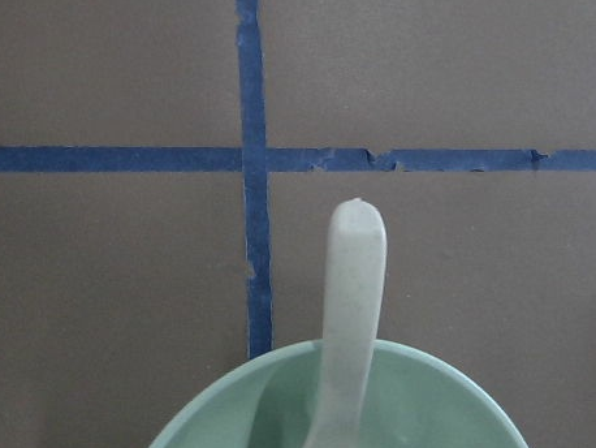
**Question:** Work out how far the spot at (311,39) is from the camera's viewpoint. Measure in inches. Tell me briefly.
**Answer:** In camera coordinates, the spot at (311,39) has a depth of 9.9 inches.

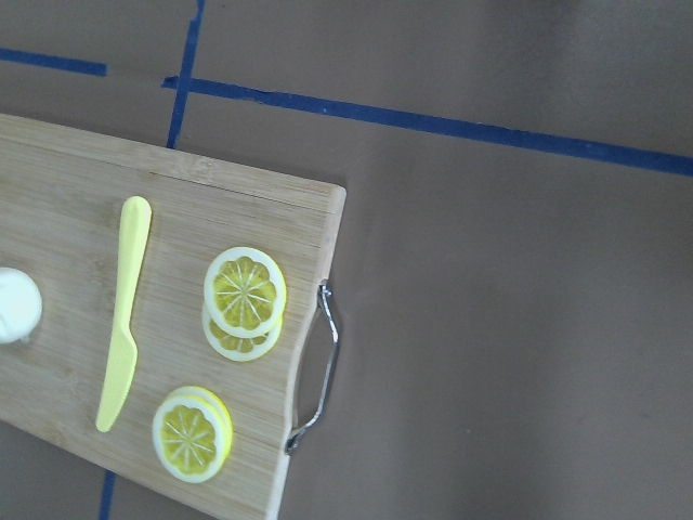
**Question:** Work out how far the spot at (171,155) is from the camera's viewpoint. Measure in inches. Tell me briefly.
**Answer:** In camera coordinates, the spot at (171,155) has a depth of 13.7 inches.

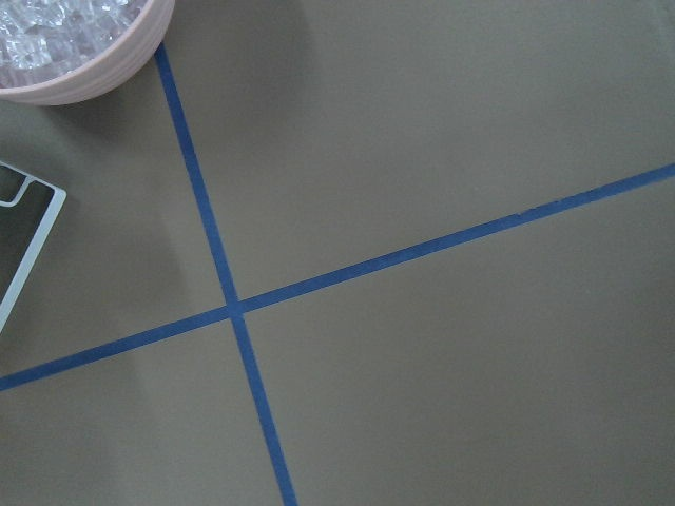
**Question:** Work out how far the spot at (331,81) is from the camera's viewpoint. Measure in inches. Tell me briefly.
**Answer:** In camera coordinates, the spot at (331,81) has a depth of 15.2 inches.

